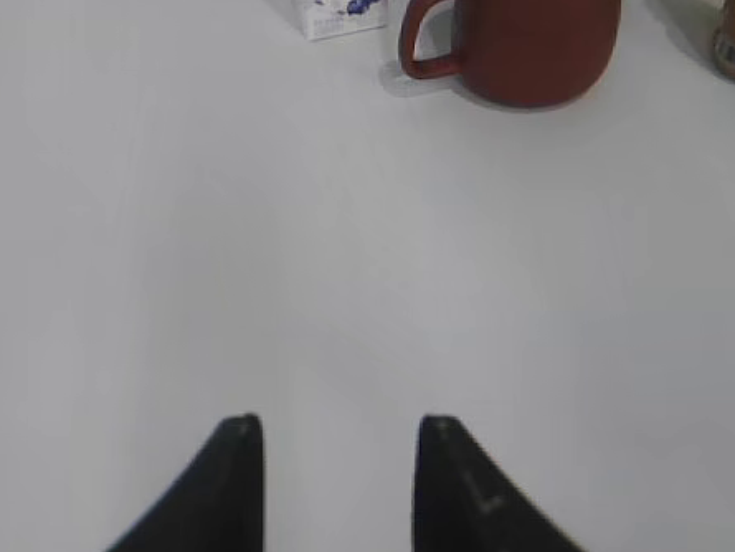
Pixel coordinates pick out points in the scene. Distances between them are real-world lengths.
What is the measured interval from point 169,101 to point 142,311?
15.8cm

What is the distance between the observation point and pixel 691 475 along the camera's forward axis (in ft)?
1.034

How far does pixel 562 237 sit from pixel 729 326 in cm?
8.1

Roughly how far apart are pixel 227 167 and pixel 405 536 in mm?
222

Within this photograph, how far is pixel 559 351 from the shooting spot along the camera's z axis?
0.352 m

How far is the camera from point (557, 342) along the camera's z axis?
1.164ft

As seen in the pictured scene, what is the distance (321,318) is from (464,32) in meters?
0.182

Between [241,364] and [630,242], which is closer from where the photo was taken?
[241,364]

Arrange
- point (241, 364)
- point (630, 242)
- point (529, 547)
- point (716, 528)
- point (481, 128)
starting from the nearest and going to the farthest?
point (529, 547)
point (716, 528)
point (241, 364)
point (630, 242)
point (481, 128)

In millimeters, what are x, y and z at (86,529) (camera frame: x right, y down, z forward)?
(-106, 95, 304)

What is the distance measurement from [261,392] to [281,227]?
3.79 inches

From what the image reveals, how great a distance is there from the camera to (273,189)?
423mm

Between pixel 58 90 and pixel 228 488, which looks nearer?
pixel 228 488

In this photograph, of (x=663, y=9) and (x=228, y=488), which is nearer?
(x=228, y=488)

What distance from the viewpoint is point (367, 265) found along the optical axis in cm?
38.6

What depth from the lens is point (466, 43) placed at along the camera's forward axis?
1.447 feet

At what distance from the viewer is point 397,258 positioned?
388 mm

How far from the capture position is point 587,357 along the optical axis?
13.77 inches

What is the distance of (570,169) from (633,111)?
0.201 ft

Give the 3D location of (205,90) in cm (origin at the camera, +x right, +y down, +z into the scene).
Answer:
(-9.7, -11.2, 48.1)

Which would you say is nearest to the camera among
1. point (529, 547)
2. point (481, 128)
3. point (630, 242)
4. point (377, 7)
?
point (529, 547)

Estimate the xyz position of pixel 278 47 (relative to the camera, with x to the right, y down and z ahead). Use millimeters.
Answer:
(-56, -145, 508)

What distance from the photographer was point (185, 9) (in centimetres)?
54.1
